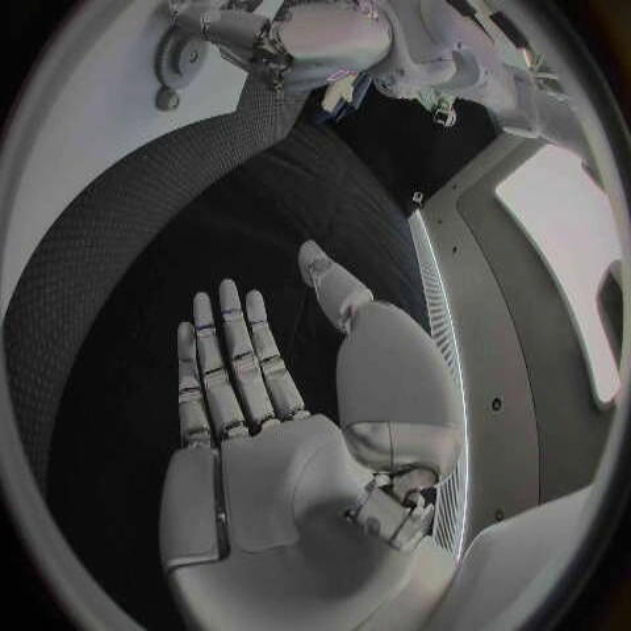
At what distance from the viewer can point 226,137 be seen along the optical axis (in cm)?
23.2

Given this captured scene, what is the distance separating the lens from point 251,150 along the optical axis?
0.351m

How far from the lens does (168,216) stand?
0.211 meters

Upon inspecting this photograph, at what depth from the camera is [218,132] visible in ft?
0.670

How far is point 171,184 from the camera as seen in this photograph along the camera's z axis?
0.179 m

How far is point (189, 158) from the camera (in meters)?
0.183

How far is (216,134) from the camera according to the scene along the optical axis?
7.98 inches

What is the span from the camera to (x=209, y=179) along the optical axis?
0.885ft

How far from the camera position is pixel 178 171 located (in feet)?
0.580
